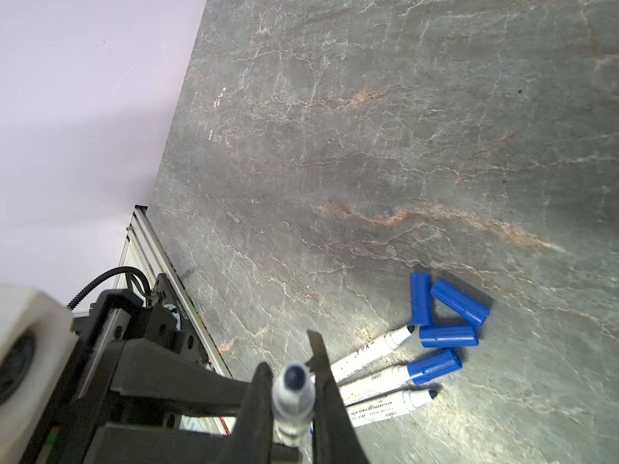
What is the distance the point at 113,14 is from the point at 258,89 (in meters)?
0.314

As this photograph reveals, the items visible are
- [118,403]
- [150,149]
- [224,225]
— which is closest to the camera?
[118,403]

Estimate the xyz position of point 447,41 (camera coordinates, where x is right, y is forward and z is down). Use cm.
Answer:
(10.6, 21.8, -13.9)

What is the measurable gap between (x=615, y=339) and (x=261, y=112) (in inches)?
14.06

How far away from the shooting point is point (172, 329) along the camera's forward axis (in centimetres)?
16.8

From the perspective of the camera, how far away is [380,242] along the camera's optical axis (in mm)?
244

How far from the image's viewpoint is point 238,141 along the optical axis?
15.15 inches

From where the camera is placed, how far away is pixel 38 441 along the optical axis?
0.103 m

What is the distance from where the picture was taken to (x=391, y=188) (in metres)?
0.240

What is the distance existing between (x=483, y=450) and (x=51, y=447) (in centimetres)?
23.2

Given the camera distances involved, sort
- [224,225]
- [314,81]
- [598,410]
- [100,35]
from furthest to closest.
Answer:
[100,35] > [224,225] > [314,81] > [598,410]

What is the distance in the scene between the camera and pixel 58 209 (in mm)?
531

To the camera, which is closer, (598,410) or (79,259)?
(598,410)

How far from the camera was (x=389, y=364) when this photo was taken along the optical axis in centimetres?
23.4

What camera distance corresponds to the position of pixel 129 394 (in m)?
0.110

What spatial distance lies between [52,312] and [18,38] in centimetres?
56.7

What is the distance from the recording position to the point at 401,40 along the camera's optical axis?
242 millimetres

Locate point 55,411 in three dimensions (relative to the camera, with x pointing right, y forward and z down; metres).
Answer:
(-0.102, 0.108, 0.067)

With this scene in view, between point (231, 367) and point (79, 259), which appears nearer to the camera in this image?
point (231, 367)

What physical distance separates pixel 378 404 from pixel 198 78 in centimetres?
52.0

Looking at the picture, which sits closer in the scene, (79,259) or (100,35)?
(100,35)

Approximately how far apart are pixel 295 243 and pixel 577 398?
22.4 centimetres

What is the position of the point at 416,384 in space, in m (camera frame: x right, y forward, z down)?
(0.075, 0.210, 0.101)
